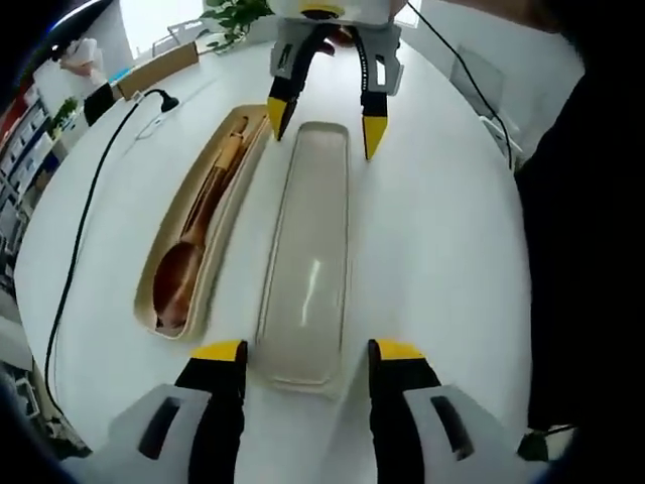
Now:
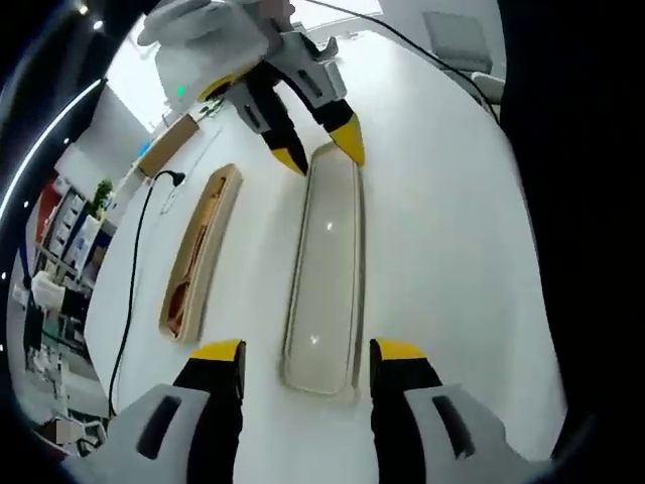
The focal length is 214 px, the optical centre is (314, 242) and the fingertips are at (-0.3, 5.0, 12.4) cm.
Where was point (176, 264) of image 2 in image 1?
[171, 211]
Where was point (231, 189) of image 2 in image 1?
[263, 134]
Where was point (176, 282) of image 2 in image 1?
[170, 238]
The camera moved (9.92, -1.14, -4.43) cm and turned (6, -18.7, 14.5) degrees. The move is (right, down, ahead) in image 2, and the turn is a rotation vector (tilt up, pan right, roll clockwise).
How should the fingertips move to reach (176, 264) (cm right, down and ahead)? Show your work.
In image 1: (171, 211)
Lens distortion: too large to triangulate
Depth by eye ≈ 21.4 cm
Right of the camera ≈ -16.2 cm
Down from the camera ≈ 2.6 cm
Offset = (right, down, depth) - fingertips = (-16.2, 2.6, 21.4) - (-0.3, 5.0, 12.4) = (-15.9, -2.4, 9.0) cm
Between the fingers? no
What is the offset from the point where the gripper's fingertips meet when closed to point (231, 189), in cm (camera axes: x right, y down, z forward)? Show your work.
In image 1: (263, 134)
Lens distortion: large, but it mostly cancels out here
Corrected for the turn = (263, 134) rotated by (-6, 18.7, -14.5) degrees = (313, 171)
Shift in x = 313 - 231 = 82 px
Pixels from centre = 313 - 314 = -1 px
Depth = (focal length × move right - pixels from centre × move ahead) / shift = (214 × 9.92 - (-1) × (-4.43)) / 82 = (2122.88 - 4.43) / 82 = 2118.45 / 82 = 25.8 cm
Right of the camera ≈ -10.8 cm
Down from the camera ≈ -7.0 cm
Offset = (right, down, depth) - fingertips = (-10.8, -7.0, 25.8) - (-0.3, 5.0, 12.4) = (-10.5, -12.0, 13.4) cm
Between the fingers? no
